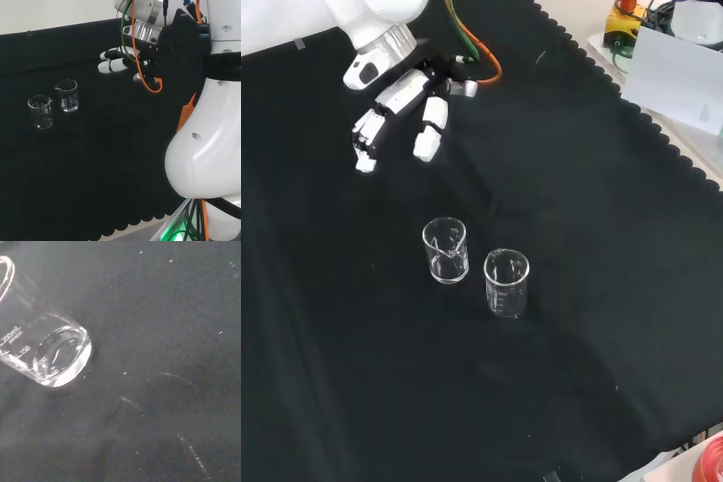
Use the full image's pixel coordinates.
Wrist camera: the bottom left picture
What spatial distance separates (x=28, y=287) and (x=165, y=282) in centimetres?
11.7

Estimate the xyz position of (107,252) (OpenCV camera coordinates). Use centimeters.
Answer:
(-1.4, -12.4, 34.9)

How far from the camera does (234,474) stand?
6.47 inches

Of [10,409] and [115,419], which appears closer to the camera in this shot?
[115,419]

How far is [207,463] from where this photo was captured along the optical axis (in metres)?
0.175

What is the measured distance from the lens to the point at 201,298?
0.791 ft

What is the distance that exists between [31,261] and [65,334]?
0.773 ft

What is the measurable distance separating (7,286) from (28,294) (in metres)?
0.018

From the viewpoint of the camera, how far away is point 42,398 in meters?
0.282

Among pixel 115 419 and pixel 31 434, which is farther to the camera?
pixel 31 434

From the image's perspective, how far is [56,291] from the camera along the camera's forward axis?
14.42 inches

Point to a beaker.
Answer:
(28, 341)

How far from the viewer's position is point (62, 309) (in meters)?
0.340

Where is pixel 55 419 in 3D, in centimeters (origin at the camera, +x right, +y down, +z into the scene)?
(-5.4, 4.9, 26.0)

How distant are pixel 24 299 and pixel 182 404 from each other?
0.133 meters

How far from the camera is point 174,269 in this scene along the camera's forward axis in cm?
27.5

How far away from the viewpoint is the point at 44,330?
0.241 meters
